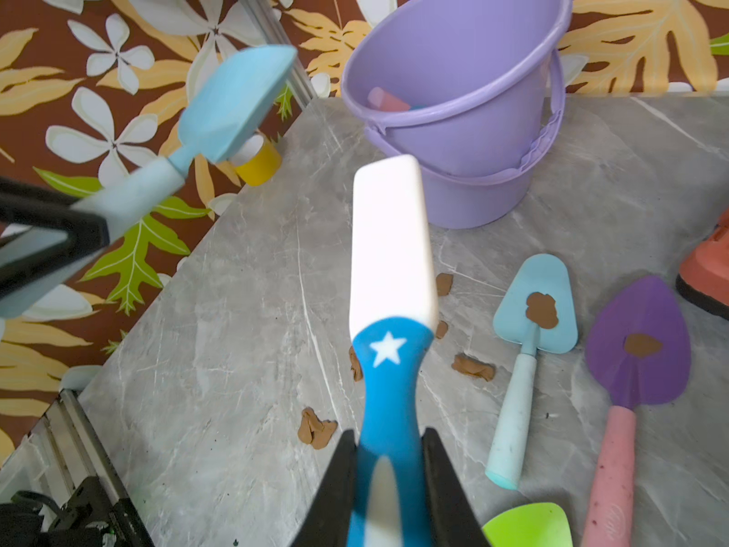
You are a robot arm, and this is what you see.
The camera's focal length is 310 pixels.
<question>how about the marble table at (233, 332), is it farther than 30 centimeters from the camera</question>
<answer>Yes</answer>
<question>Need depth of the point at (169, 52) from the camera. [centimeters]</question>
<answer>55 centimeters or so.</answer>
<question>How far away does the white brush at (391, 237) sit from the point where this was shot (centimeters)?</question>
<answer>That's 13 centimeters.</answer>
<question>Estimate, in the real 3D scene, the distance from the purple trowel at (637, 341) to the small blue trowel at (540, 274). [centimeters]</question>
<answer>Approximately 9 centimeters.</answer>
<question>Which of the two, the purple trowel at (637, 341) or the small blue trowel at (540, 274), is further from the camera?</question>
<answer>The small blue trowel, I'd say.</answer>
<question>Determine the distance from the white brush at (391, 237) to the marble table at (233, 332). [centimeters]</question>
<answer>Just about 41 centimeters.</answer>
